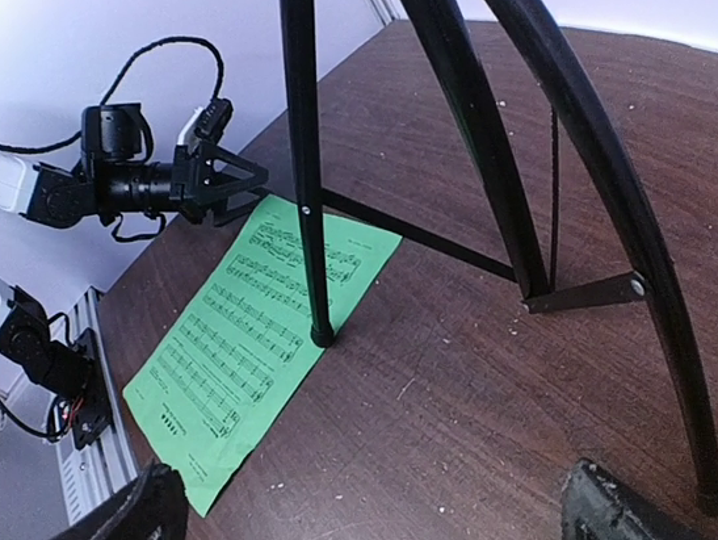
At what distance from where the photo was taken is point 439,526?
23.3 centimetres

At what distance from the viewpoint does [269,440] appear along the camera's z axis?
1.073ft

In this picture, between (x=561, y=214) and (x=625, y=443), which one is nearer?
(x=625, y=443)

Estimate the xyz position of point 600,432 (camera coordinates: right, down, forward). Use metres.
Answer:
(0.139, 0.095, 0.220)

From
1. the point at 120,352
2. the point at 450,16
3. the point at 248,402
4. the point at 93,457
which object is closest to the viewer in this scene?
the point at 450,16

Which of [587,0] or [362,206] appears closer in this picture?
[362,206]

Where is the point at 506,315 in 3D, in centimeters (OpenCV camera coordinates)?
(10.1, 3.2, 29.6)

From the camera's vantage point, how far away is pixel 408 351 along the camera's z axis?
317 millimetres

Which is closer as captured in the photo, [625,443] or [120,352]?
[625,443]

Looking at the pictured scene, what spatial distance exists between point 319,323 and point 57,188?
1.032 feet

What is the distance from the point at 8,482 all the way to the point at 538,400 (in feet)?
2.31

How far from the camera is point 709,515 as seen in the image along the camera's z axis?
159mm

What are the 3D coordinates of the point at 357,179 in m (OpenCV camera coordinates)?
(-0.001, -0.096, 0.468)

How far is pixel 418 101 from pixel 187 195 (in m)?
0.29

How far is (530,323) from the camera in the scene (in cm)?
28.3

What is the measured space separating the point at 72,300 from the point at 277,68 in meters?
0.52

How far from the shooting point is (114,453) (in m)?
0.40

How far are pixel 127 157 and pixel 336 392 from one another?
332mm

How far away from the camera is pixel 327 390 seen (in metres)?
0.33

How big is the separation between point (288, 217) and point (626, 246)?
0.40m

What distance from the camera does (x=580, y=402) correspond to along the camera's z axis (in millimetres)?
236

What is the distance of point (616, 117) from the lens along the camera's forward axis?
1.131 ft

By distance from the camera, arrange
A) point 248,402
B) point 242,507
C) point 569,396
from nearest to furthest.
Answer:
point 569,396 → point 242,507 → point 248,402
